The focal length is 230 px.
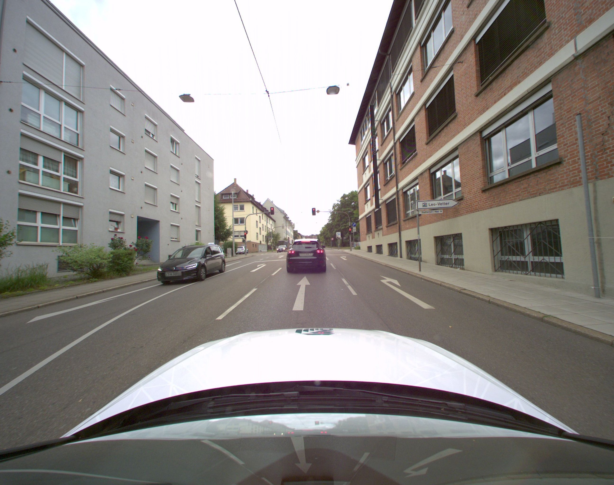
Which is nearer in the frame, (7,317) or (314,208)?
(7,317)

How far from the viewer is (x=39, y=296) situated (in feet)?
26.1

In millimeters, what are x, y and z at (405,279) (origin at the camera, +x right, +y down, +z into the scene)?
(3726, 1488, 9077)

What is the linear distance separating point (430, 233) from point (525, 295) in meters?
7.42

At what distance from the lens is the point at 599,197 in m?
5.18

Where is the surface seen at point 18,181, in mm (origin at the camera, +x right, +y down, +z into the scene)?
(-12978, -2605, 10166)

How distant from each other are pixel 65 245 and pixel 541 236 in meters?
20.6

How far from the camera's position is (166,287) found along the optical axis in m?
9.08

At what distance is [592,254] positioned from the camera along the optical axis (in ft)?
17.5

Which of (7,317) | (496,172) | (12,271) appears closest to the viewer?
(7,317)

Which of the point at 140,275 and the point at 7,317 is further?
the point at 140,275

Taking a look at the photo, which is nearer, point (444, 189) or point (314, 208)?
point (444, 189)

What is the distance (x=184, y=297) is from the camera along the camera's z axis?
6.99m

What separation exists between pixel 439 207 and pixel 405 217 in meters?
6.24

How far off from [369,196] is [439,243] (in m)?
14.1

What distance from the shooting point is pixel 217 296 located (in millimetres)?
6740

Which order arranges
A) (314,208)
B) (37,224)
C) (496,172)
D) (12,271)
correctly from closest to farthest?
1. (496,172)
2. (12,271)
3. (37,224)
4. (314,208)

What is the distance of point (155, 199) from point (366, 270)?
1818cm

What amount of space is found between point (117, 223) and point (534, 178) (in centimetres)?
2169

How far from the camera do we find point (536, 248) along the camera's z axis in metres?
6.78

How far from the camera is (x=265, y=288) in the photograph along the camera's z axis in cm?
765

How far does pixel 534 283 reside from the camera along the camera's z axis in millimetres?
6692

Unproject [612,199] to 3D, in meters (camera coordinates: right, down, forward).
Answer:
(6.51, -0.88, 4.96)
